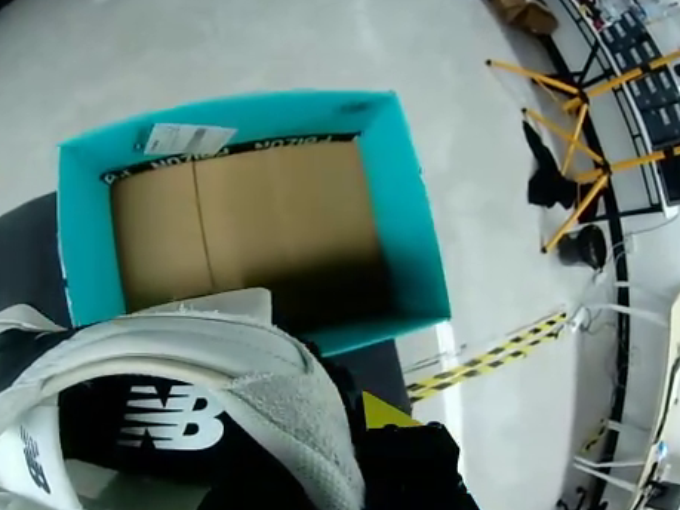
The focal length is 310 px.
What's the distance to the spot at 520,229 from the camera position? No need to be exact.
1.6 m
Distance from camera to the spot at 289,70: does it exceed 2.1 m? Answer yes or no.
no
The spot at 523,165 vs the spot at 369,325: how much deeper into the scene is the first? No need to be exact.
1.3 m
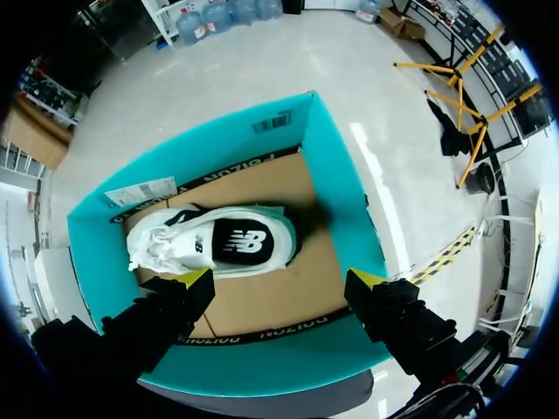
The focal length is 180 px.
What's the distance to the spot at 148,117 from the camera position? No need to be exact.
1.2 m
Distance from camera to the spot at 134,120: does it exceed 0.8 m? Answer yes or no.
yes
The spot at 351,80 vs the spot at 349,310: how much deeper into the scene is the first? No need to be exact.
0.9 m
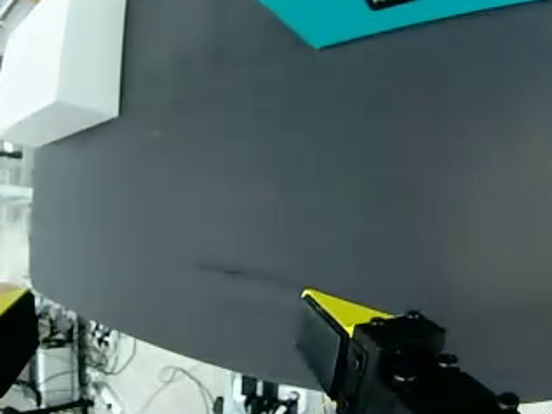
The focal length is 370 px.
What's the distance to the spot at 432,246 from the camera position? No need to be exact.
0.4 m
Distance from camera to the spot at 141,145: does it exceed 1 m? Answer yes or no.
no
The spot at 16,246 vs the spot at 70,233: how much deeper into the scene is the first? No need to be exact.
1.8 m
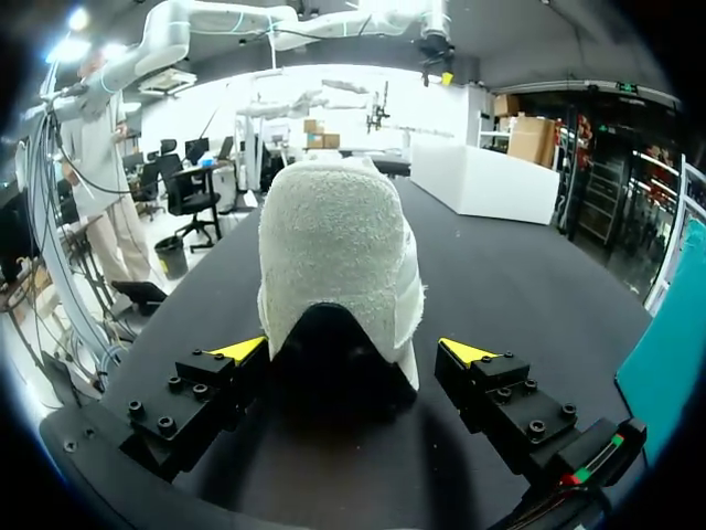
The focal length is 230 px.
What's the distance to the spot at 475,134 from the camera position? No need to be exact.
4.0 m
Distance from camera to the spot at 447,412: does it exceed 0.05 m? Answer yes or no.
yes
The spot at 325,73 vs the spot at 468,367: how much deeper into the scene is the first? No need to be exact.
3.4 m
